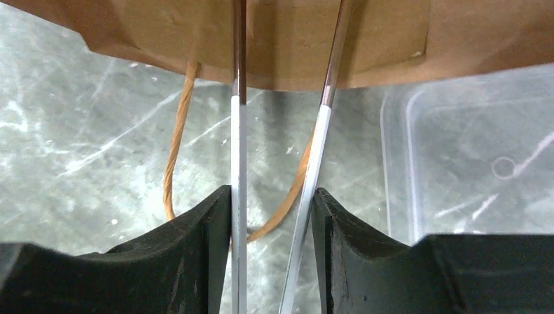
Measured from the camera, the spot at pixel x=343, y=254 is seventy-six millimetres away.
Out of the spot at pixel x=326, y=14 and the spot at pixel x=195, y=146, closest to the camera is the spot at pixel x=326, y=14.
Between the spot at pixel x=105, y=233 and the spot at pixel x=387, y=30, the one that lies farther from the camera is the spot at pixel x=105, y=233.
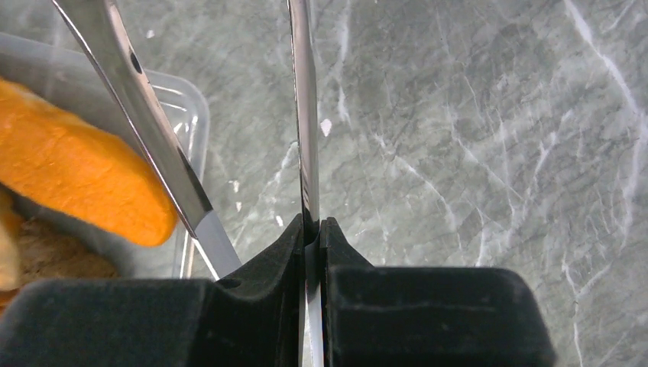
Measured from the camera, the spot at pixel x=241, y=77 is two hundred twenty millimetres away.
